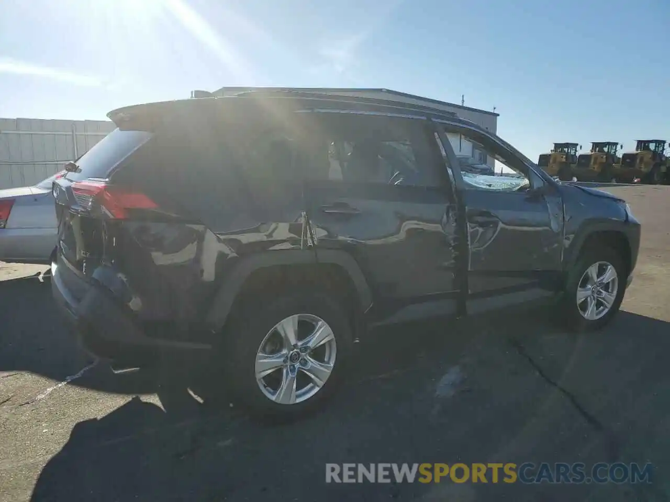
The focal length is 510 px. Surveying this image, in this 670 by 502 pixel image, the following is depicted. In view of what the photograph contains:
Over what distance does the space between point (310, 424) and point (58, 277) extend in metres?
1.84

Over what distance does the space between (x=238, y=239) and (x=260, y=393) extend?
886 mm

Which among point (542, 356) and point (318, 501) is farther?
point (542, 356)

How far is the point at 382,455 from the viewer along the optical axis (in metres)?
2.73

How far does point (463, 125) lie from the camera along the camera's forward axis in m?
3.82

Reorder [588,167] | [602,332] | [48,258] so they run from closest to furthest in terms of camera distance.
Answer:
1. [602,332]
2. [48,258]
3. [588,167]

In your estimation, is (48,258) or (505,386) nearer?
(505,386)

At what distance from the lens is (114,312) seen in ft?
8.42

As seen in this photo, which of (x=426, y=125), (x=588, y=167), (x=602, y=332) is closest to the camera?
(x=426, y=125)

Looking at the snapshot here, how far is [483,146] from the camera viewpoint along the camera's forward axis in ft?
13.1

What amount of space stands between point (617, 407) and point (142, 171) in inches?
125

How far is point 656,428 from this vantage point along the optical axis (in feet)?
9.84

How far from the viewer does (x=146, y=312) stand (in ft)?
8.38

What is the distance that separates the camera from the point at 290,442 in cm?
286

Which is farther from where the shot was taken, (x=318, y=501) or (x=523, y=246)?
(x=523, y=246)

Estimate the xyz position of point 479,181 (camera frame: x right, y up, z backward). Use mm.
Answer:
(1081, 520, -3820)

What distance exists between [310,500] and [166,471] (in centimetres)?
76

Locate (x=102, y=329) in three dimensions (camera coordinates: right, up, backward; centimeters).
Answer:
(-117, -40, -257)

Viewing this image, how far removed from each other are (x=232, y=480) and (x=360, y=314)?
47.1 inches

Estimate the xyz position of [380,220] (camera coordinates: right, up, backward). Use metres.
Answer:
(0.28, 0.18, -3.11)

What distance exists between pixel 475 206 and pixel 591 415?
1522 mm

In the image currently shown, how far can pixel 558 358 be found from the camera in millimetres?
4031

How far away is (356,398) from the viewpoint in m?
3.36
